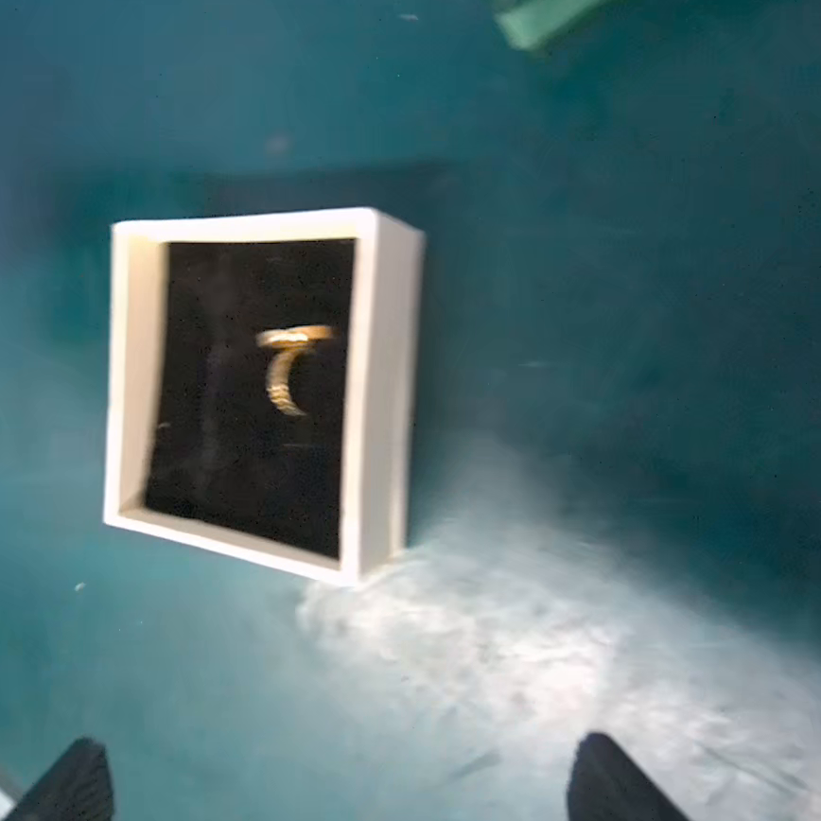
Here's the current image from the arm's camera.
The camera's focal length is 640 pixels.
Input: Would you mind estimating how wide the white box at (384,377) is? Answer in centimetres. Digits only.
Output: 9.0
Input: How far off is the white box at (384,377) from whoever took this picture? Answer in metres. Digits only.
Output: 0.162
